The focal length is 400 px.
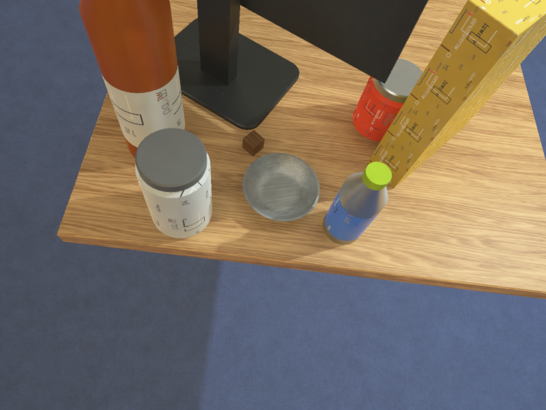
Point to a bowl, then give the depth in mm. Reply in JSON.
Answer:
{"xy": [281, 186], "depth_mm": 594}

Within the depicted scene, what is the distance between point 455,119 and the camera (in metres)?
0.508

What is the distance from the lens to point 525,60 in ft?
7.208

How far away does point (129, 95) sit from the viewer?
455mm

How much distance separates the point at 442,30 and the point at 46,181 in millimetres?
1450

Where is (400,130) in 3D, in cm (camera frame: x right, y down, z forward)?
(17.1, -10.0, 53.7)

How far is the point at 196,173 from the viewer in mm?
426

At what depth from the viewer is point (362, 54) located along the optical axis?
0.503 metres

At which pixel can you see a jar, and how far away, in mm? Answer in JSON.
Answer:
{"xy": [384, 100], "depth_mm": 576}

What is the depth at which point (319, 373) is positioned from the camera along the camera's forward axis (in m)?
1.359

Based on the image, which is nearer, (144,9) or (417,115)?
(144,9)

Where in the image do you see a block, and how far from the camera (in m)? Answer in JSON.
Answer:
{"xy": [253, 143], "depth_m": 0.599}

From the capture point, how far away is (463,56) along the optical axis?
16.15 inches

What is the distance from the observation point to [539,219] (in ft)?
2.062

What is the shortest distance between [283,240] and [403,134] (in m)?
0.216

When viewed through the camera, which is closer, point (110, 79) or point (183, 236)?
point (110, 79)

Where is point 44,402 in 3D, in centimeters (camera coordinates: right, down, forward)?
(-70.3, 60.7, 122.7)

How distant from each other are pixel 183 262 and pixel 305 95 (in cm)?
96.3

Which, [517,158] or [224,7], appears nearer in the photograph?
[224,7]

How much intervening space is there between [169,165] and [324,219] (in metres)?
0.242
